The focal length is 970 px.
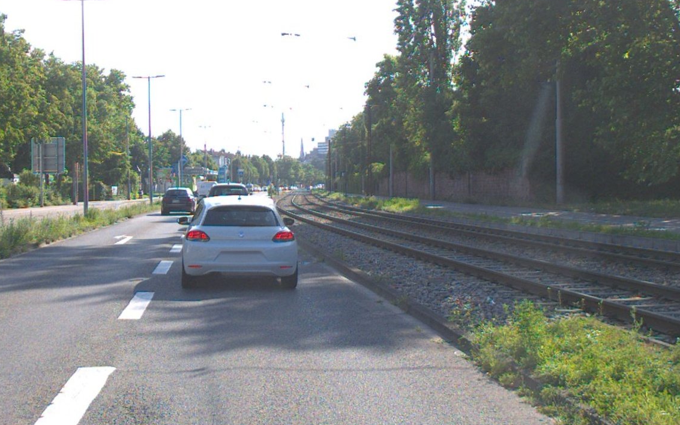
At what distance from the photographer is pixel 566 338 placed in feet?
27.6

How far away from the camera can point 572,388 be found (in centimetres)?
716

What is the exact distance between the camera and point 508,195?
50741 millimetres

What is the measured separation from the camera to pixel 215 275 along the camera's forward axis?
45.1 feet

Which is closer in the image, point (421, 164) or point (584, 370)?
point (584, 370)

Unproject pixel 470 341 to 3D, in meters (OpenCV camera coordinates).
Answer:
(1.24, 1.18, 9.49)

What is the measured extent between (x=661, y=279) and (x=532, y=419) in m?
9.20

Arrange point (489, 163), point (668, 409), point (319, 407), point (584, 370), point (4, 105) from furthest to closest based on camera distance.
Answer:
point (4, 105)
point (489, 163)
point (584, 370)
point (319, 407)
point (668, 409)

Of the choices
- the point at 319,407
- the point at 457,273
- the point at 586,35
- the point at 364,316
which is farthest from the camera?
the point at 586,35

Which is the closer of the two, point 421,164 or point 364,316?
point 364,316

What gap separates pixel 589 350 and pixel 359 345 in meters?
2.65

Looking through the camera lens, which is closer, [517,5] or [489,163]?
[517,5]

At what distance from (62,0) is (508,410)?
3434cm

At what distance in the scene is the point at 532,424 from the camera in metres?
6.59

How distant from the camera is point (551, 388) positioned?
289 inches

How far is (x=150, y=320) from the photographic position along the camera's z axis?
442 inches

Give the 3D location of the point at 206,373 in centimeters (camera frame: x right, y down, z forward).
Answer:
(-113, 129, 812)

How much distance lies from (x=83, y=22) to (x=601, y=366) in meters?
34.0

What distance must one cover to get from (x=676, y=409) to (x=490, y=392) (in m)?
1.71

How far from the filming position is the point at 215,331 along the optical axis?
34.8 ft

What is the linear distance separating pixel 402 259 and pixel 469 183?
139 ft

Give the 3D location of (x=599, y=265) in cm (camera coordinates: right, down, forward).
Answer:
(439, 85, 1695)

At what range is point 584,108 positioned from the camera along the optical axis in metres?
47.5
